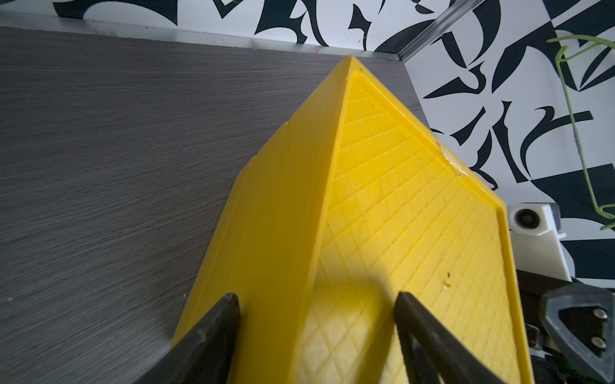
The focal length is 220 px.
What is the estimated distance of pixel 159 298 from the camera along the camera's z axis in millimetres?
218

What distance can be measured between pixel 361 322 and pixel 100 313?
0.25m

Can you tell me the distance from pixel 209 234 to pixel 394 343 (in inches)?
9.16

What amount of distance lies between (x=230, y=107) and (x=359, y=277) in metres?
0.30

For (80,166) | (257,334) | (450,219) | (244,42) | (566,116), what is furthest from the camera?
(566,116)

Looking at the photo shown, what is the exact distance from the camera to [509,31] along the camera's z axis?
547 mm

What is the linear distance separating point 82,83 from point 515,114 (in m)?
0.88

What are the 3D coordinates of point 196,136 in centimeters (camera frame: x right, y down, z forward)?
(-15.1, -5.8, 27.8)

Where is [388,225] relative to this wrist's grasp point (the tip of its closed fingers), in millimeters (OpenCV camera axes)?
(36, -32, 8)

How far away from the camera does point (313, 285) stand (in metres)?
0.07

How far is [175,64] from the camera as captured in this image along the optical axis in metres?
0.28

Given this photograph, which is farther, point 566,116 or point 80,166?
point 566,116

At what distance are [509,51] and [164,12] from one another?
768 millimetres

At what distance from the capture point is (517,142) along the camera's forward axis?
59.9 cm

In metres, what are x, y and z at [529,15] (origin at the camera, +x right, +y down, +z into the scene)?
(0.521, -0.382, 0.516)

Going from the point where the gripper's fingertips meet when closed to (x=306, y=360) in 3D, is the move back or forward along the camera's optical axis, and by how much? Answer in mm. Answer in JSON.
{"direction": "back", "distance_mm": 32}

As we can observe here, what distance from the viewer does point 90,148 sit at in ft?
0.71

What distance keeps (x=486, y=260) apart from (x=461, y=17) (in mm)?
729

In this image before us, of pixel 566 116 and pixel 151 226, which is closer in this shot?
pixel 151 226

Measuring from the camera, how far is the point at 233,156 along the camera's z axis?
0.30 meters

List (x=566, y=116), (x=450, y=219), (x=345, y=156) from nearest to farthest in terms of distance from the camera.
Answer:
(x=345, y=156) → (x=450, y=219) → (x=566, y=116)

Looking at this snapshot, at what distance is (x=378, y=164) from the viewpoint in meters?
0.11

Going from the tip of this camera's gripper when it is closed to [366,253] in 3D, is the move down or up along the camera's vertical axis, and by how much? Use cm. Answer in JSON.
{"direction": "up", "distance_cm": 2.4}

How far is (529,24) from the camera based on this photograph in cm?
51.9

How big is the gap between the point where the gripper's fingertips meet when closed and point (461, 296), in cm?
9.0

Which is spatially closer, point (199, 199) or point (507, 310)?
point (507, 310)

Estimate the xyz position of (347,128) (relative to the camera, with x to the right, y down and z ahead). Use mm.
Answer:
(16, -26, 105)
